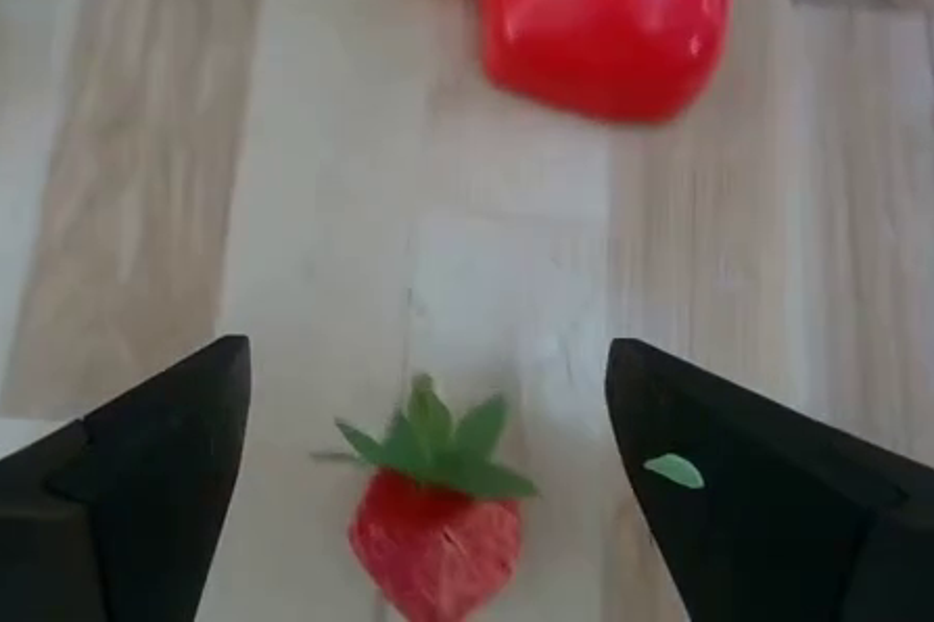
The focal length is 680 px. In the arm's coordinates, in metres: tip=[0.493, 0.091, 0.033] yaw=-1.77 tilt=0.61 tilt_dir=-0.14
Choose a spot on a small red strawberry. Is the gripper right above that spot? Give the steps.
Small red strawberry: pixel (429, 518)
Where the gripper would land: (422, 380)
Offset right in the image ≈ 0.000 m
Offset up in the image ≈ -0.026 m
Image right, in the arm's axes = (cos(yaw), sin(yaw)) = (cos(-1.77), sin(-1.77)) = (-0.198, -0.980)
Image up, in the arm's axes = (-sin(yaw), cos(yaw)) = (0.980, -0.198)
Move = offset right × image right + offset up × image up = 0.000 × (-0.198, -0.980) + (-0.026) × (0.980, -0.198) = (-0.025, 0.005) m
Goal = tip + move = (0.493, 0.091) + (-0.025, 0.005) = (0.468, 0.096) m
Distance to move = √((-0.025)² + 0.005²) = 0.025 m
Lined up (within 0.02 m)? 0.025 ≥ 0.02, so no
